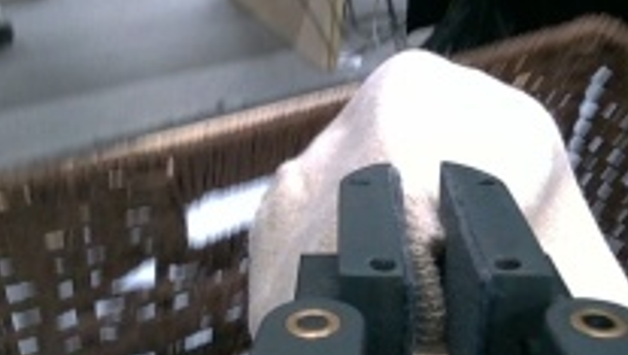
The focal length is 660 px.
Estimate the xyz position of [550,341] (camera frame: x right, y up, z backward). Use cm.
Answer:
(2.5, -1.7, -6.7)

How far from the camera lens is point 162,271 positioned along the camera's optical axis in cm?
25.6

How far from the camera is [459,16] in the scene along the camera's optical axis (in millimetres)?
1412

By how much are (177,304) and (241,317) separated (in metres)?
0.037

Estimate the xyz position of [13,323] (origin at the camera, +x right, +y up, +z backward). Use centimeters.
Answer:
(-10.4, -5.1, -23.3)

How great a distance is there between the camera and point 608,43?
1.063 ft

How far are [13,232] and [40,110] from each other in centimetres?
146.8

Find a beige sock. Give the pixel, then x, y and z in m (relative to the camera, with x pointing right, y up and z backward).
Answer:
(435, 144), at (0.025, 0.007, -0.133)

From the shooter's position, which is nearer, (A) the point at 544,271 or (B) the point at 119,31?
(A) the point at 544,271

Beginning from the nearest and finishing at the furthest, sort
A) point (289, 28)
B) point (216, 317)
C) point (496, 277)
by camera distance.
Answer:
point (496, 277) < point (216, 317) < point (289, 28)

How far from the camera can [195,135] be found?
0.784ft

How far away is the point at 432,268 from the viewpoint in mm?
100

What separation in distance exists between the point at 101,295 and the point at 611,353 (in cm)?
21.4

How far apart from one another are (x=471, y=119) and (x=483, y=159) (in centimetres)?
1.5

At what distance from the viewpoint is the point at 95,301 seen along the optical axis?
246 millimetres

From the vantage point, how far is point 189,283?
0.263m

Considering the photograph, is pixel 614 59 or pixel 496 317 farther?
pixel 614 59

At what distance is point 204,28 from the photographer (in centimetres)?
196.4
